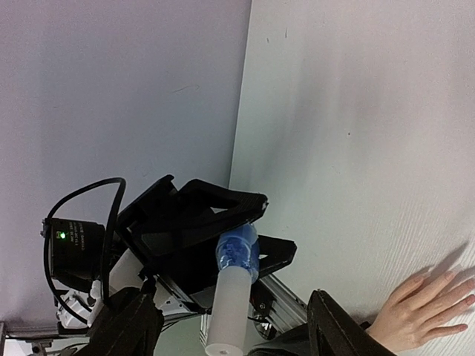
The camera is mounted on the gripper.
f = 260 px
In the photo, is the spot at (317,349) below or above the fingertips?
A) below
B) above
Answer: A) below
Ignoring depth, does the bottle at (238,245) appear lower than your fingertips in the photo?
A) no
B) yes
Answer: A) no
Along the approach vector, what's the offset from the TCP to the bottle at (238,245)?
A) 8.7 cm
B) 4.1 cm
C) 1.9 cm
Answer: B) 4.1 cm
